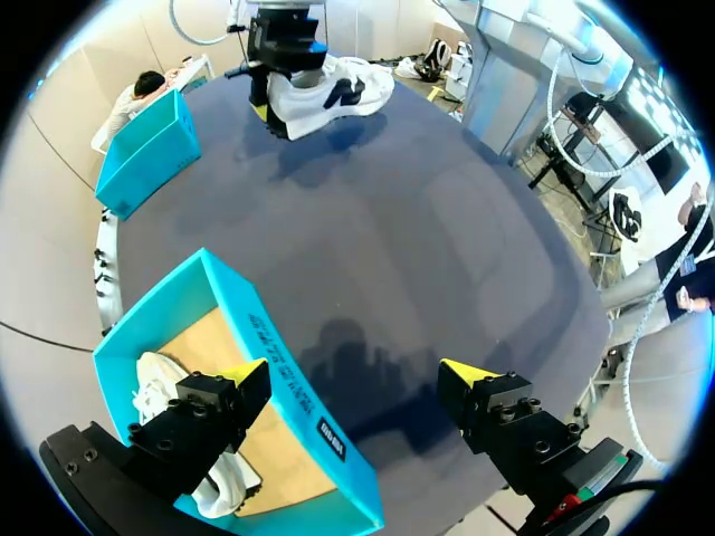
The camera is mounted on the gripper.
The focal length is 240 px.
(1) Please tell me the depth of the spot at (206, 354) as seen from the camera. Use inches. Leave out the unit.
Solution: 12.4
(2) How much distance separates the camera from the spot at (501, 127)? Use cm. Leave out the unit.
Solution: 64.7
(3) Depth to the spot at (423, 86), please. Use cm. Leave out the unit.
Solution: 185.1
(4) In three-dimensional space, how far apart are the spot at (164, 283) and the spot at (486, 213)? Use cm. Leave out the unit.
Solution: 54.5
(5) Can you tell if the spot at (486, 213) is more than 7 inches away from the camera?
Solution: yes
